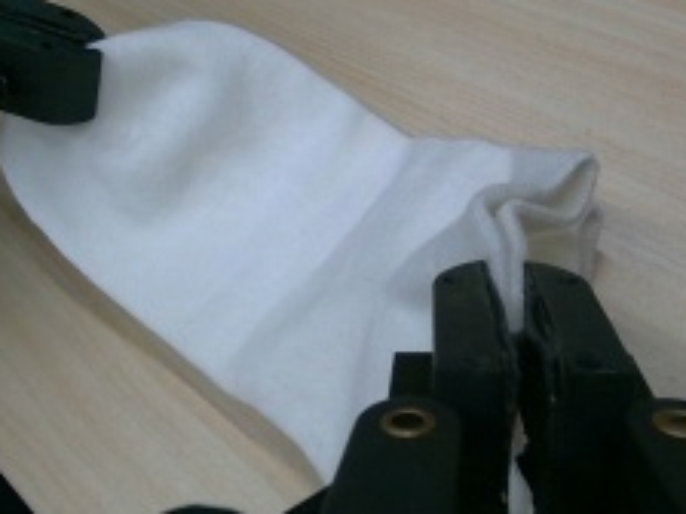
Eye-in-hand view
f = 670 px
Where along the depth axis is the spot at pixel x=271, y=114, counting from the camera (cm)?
Approx. 19.0 cm.
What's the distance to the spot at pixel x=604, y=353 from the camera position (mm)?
Approx. 73 mm.
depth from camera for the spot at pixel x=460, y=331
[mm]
Approx. 81 mm.
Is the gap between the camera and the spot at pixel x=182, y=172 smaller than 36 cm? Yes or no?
Yes.
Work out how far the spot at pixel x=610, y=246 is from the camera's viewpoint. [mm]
Approx. 154 mm.
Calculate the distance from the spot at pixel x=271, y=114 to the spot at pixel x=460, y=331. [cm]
Approx. 12.3 cm.
